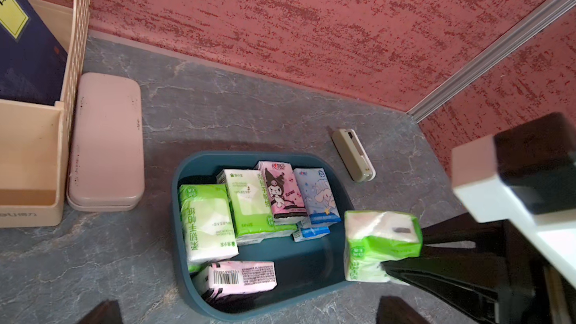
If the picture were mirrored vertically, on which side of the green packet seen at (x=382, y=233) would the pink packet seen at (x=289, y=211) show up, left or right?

Left.

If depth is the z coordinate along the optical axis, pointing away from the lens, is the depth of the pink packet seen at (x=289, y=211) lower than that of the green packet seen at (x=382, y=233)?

No.

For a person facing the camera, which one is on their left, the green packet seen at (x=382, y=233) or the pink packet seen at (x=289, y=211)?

The green packet.

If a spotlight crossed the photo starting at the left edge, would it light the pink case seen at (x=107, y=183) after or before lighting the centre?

Before.

